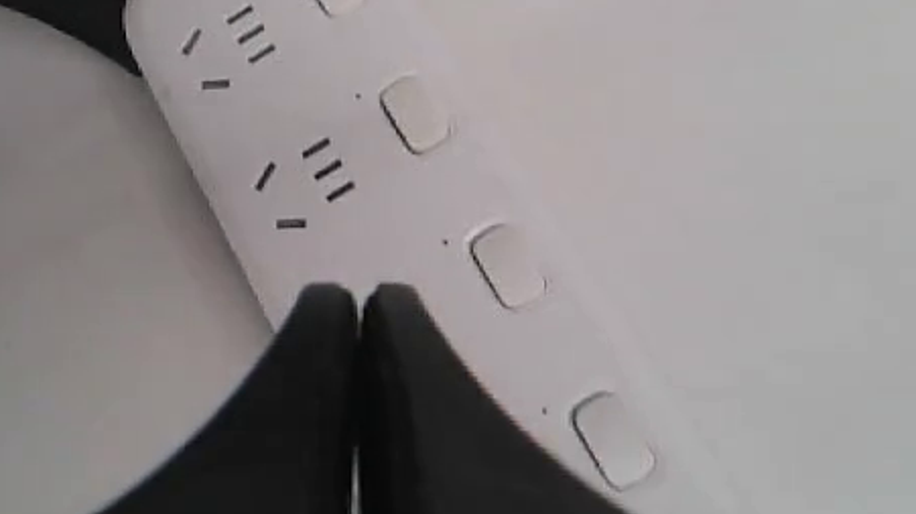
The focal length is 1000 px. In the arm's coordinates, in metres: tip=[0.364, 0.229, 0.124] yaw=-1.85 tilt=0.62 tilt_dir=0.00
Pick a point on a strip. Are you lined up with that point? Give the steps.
Strip: at (307, 90)
Going straight down, the gripper lands at: (440, 389)
Gap right in the picture ≈ -0.031 m
Gap up in the picture ≈ 0.071 m
Picture right, in the arm's axes = (cos(yaw), sin(yaw)) = (cos(-1.85), sin(-1.85)) = (-0.276, -0.961)
Picture up, in the arm's axes = (-sin(yaw), cos(yaw)) = (0.961, -0.276)
Move = gap right * picture right + gap up * picture up = -0.031 * (-0.276, -0.961) + 0.071 * (0.961, -0.276) = (0.077, 0.010) m
New position = tip + move = (0.364, 0.229) + (0.077, 0.010) = (0.441, 0.239) m
Distance to move = sqrt(0.077^2 + 0.010^2) = 0.078 m
Lined up (within 0.02 m)? 0.078 >= 0.02, so no
